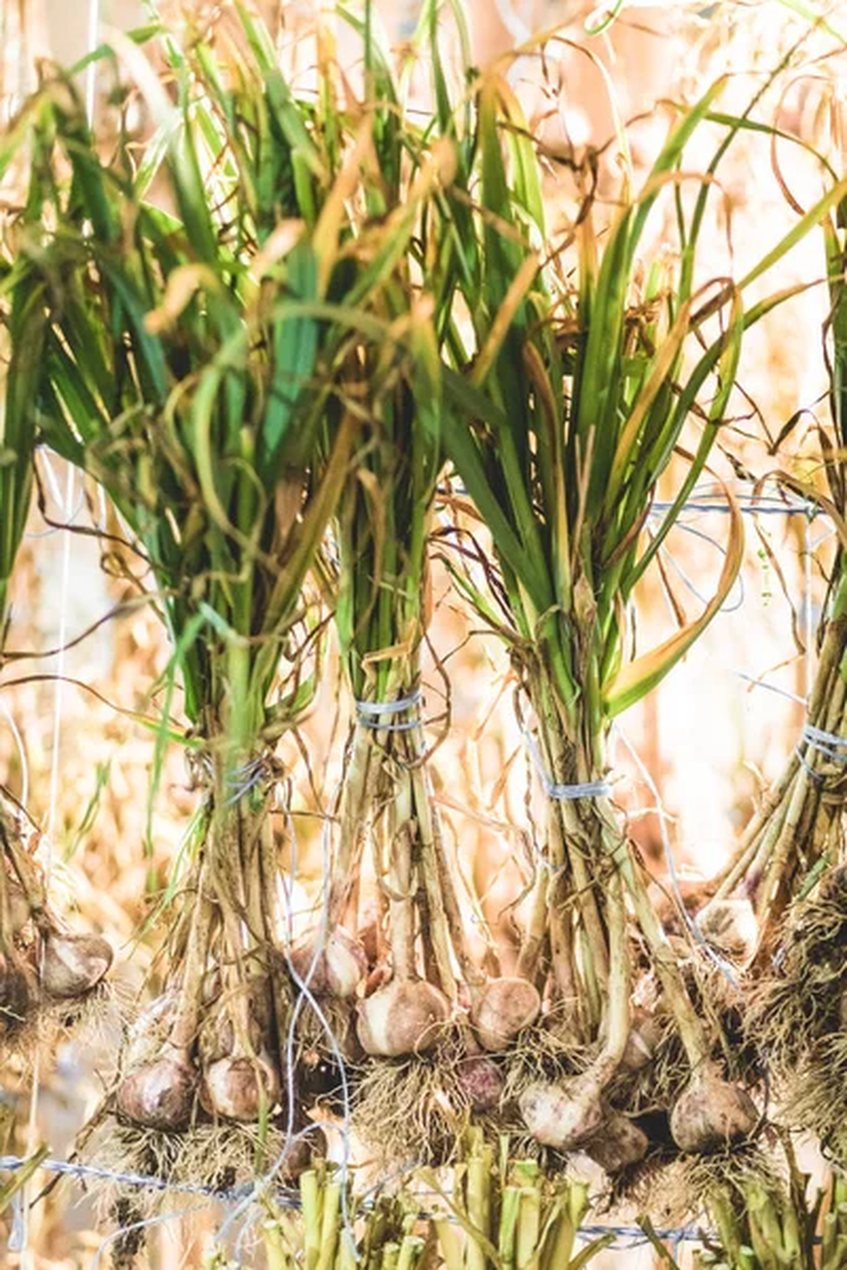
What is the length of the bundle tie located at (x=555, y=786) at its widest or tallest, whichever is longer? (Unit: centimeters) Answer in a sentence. The estimate for the length of the bundle tie located at (x=555, y=786) is 6.0 cm.
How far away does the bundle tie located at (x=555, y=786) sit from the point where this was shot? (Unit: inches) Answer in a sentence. In this image, the depth of the bundle tie located at (x=555, y=786) is roughly 49.5 in.
